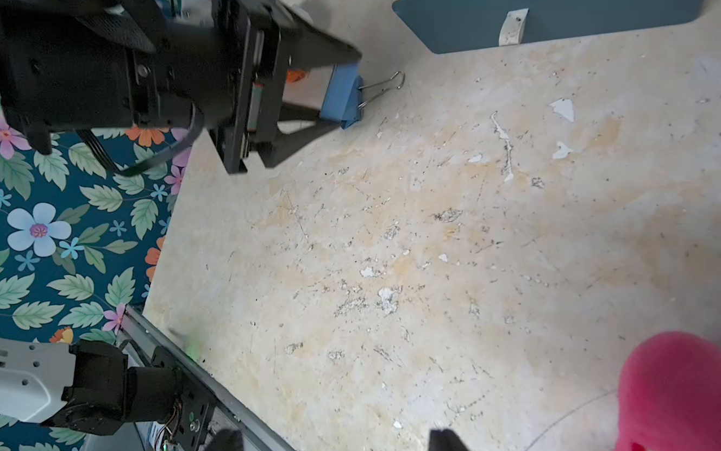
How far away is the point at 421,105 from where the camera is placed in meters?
0.34

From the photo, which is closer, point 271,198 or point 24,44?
point 24,44

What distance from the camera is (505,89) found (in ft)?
0.95

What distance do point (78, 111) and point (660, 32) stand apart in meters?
0.33

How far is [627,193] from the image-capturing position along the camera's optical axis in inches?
8.77

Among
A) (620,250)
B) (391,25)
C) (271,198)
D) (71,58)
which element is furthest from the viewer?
(271,198)

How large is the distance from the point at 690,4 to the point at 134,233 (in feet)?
2.73

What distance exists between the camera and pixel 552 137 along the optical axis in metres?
0.26

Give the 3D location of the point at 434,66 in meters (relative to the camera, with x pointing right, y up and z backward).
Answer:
(0.065, 0.132, -0.341)

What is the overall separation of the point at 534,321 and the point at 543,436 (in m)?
0.06

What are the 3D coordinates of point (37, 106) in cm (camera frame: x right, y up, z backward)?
(-14.8, 5.1, -15.6)

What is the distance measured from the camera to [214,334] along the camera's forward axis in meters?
0.46

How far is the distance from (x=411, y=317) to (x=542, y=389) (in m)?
0.10

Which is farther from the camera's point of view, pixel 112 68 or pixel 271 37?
pixel 271 37

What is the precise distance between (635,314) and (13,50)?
12.53 inches

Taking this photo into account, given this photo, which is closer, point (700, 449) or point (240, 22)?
point (700, 449)

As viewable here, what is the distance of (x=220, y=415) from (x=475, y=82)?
41.6 centimetres

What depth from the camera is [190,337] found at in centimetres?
49.9

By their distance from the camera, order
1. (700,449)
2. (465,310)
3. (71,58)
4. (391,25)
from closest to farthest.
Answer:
(700,449)
(71,58)
(465,310)
(391,25)

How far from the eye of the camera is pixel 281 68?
0.650 ft

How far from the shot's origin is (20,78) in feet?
0.48

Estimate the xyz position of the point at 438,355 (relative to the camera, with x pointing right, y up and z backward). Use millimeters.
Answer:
(55, -87, -263)

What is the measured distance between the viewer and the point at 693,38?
22.6 centimetres
